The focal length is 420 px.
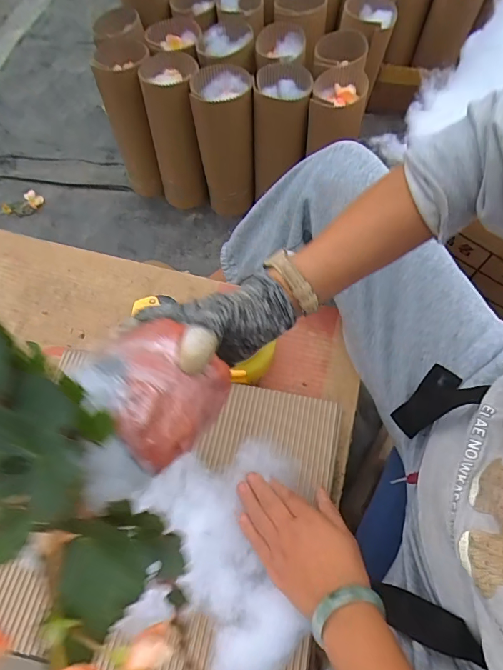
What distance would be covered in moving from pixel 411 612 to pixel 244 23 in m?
0.803

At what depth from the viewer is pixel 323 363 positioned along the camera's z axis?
55.1cm

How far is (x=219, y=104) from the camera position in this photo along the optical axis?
2.164 ft

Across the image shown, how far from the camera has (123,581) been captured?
0.807 feet

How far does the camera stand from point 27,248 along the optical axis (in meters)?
0.597

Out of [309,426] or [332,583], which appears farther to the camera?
[309,426]

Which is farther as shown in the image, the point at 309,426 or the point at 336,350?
the point at 336,350

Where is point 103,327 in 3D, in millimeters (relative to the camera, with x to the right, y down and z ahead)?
(-196, -10, 556)

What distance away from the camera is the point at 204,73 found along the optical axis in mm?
668

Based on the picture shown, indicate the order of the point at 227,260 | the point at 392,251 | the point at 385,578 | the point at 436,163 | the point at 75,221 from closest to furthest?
1. the point at 436,163
2. the point at 392,251
3. the point at 385,578
4. the point at 227,260
5. the point at 75,221

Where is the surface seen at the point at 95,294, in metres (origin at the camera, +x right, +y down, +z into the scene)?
(-0.214, -0.055, 0.575)

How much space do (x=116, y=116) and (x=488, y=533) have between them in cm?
79.9

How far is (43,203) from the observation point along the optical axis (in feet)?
2.938

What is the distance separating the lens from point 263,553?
384 mm

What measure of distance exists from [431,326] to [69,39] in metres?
1.170

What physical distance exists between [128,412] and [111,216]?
73.1cm

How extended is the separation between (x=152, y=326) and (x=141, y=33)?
654 mm

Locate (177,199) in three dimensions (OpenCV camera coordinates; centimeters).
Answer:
(-15.6, -28.6, 88.6)

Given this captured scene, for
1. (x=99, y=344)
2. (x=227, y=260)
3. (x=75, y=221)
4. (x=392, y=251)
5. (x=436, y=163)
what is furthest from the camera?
(x=75, y=221)

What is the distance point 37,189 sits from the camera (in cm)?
89.9

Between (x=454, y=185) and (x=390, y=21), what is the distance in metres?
0.598

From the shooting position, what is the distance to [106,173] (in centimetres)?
93.6

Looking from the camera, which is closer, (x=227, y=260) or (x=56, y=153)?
(x=227, y=260)
